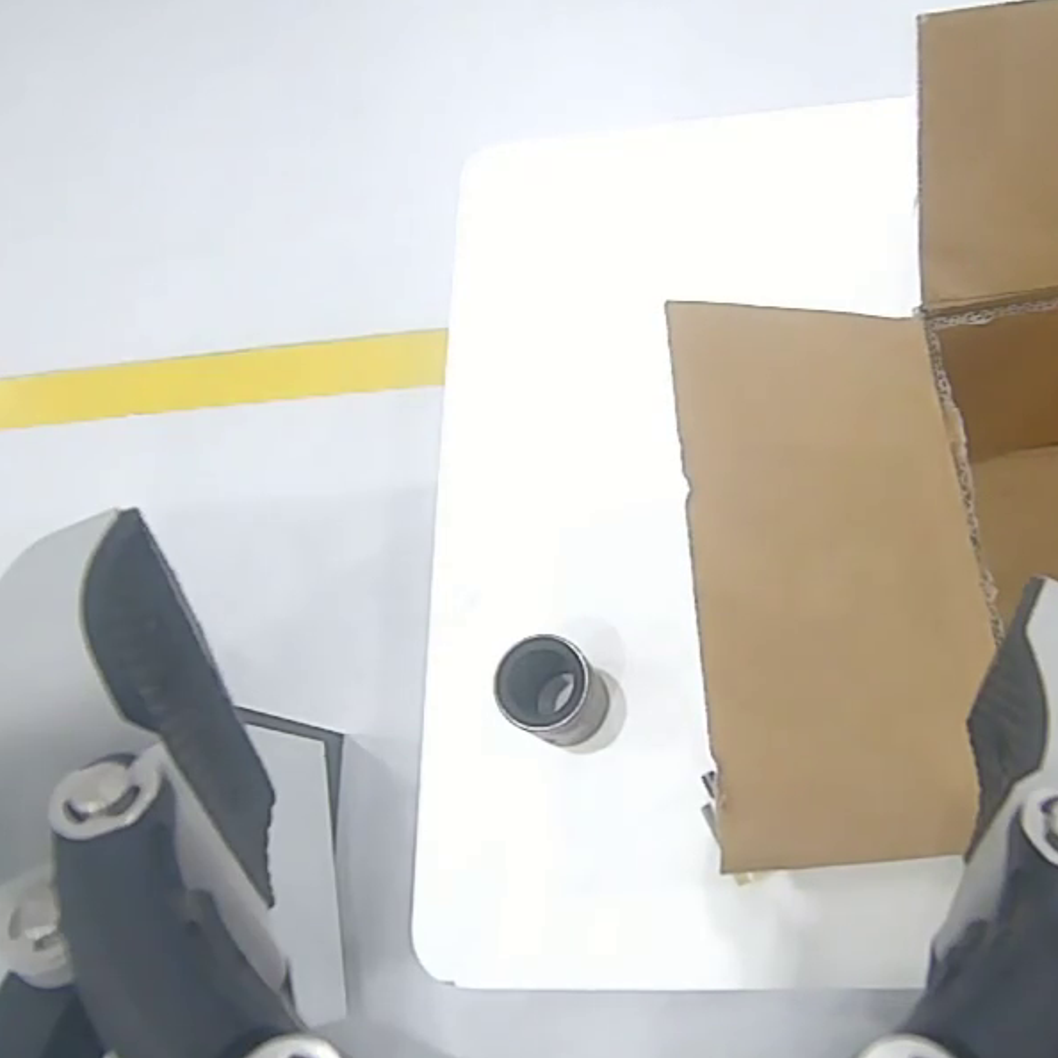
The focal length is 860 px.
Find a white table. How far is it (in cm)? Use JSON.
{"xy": [554, 362], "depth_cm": 58.8}
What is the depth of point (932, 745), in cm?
31.1
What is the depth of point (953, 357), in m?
0.413
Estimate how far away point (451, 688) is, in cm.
52.3
